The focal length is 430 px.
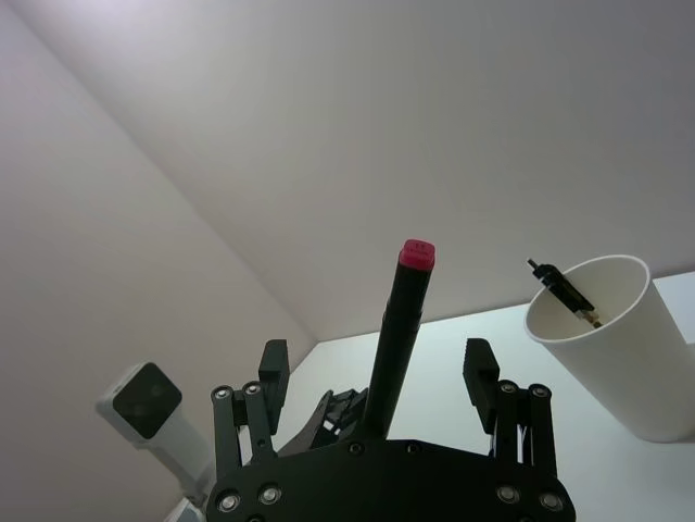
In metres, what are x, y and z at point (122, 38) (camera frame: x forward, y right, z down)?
(0.738, -0.398, -0.388)

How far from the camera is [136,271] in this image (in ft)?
2.937

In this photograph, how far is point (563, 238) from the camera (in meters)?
0.474

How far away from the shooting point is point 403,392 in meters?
0.599

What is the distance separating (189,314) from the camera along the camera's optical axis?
935mm

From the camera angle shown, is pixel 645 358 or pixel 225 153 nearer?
pixel 645 358

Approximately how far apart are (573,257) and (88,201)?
2.939 feet

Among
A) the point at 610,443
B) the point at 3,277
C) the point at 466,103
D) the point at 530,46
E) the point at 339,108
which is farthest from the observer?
the point at 3,277

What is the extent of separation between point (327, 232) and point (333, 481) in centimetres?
64.2

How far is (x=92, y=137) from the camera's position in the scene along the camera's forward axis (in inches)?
36.06

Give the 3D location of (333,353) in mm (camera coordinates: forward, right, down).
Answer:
(936, -35, 204)

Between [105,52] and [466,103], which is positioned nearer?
[466,103]

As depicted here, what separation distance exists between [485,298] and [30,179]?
0.874m

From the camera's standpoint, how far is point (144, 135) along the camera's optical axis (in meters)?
0.922

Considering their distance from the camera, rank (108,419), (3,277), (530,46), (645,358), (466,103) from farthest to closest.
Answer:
1. (3,277)
2. (466,103)
3. (530,46)
4. (108,419)
5. (645,358)

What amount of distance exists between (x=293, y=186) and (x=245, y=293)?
15.64 inches

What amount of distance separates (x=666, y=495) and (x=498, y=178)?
0.318 metres

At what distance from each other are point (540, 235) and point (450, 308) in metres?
0.222

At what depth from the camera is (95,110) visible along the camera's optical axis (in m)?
0.933

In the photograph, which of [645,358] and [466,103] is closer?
[645,358]

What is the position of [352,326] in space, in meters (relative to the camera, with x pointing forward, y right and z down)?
(0.922, 0.006, 0.142)

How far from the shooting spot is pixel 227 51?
0.601 meters

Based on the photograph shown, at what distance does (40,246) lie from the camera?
807 millimetres
